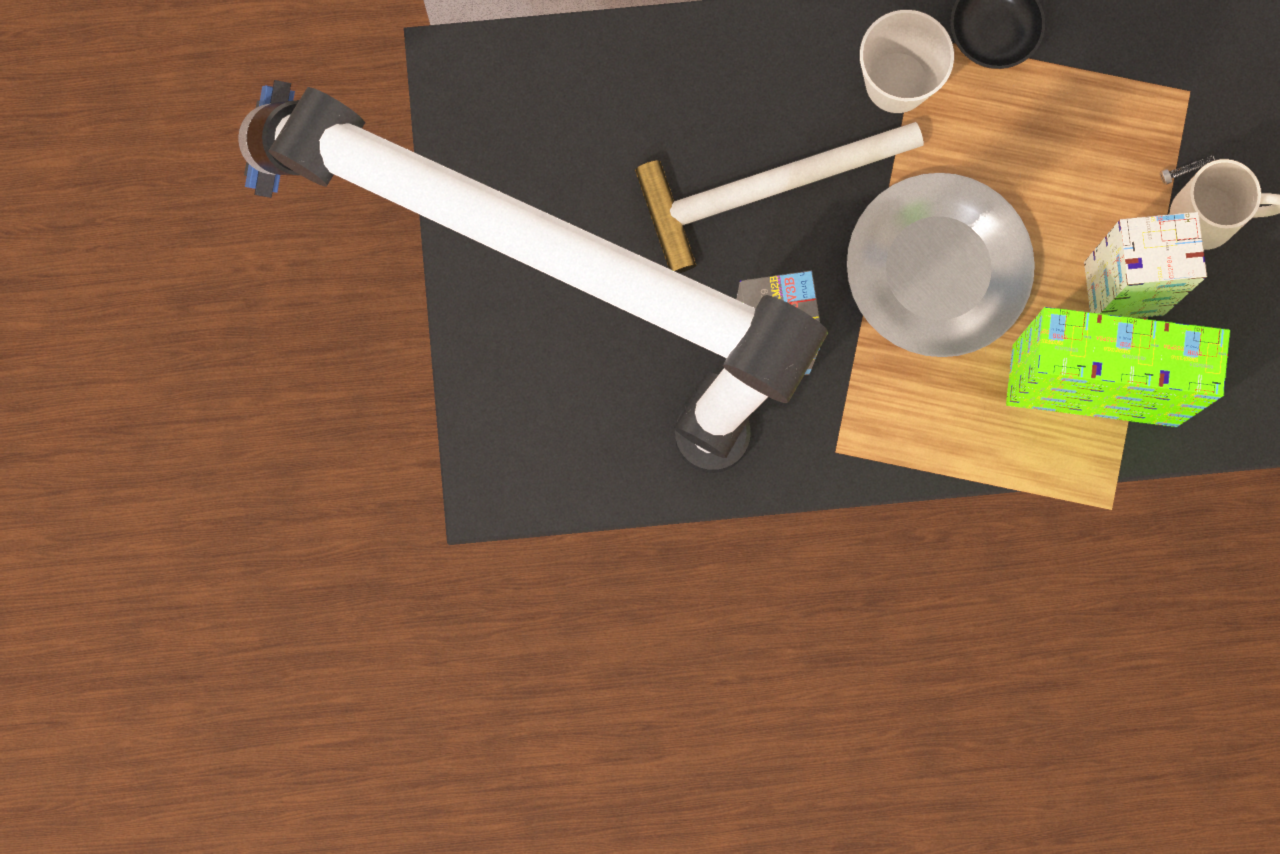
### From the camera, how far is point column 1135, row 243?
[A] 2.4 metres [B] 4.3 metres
[A]

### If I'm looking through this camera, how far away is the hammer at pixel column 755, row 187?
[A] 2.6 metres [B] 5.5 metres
[A]

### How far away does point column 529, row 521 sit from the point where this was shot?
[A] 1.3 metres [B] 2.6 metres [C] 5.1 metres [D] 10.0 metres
[B]

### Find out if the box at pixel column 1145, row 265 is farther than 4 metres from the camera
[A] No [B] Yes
[A]

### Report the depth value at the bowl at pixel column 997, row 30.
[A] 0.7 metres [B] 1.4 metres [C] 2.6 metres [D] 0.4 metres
[C]

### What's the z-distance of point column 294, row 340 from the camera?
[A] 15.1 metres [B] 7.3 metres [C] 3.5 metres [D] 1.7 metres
[C]

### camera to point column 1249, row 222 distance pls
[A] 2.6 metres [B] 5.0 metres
[A]

